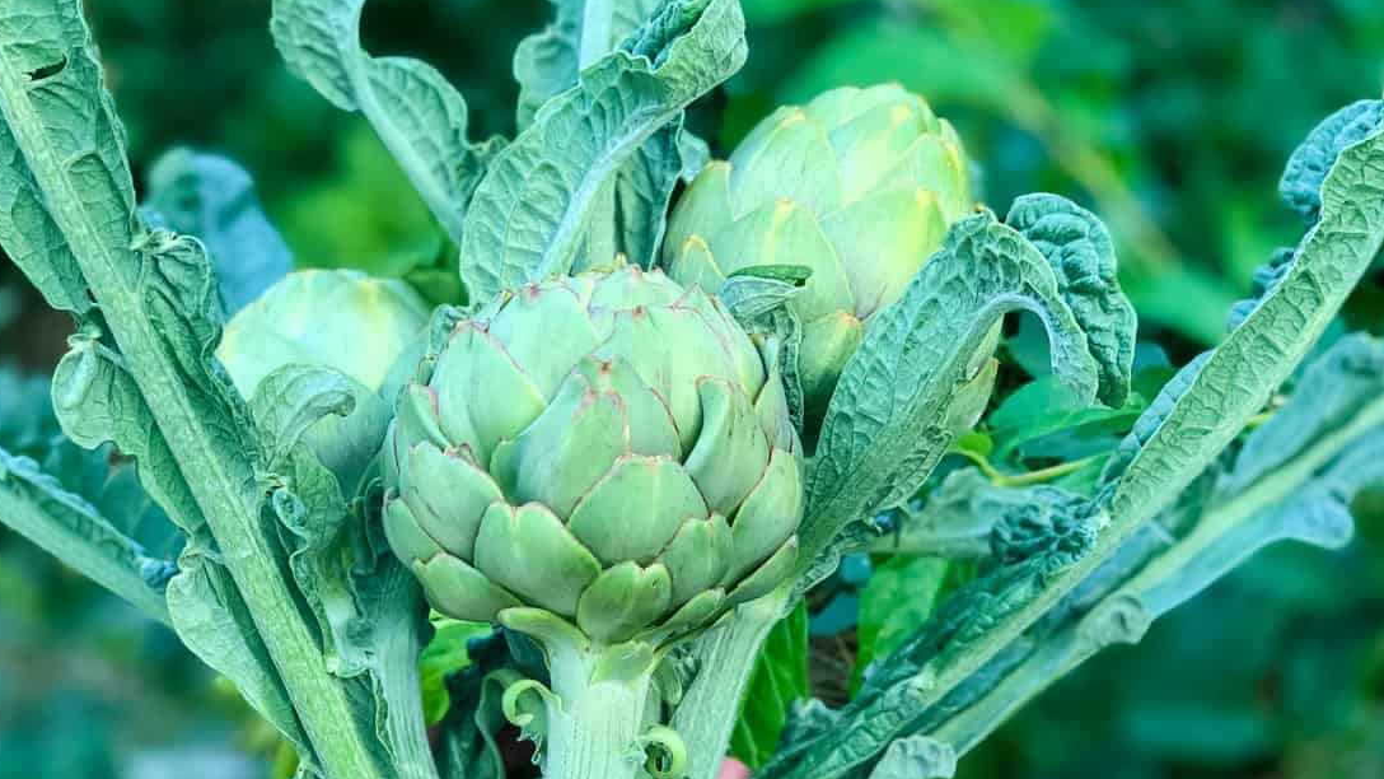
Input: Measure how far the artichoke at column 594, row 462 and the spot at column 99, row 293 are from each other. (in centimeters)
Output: I'd say 12.0 cm.
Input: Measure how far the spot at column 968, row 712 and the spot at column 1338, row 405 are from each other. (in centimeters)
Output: I'd say 11.9 cm.
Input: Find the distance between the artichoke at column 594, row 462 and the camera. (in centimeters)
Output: About 59.7 cm.
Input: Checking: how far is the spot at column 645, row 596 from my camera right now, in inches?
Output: Its depth is about 24.0 in.
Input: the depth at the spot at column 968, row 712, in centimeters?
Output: Depth: 68.7 cm.
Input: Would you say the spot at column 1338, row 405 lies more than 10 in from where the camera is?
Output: yes
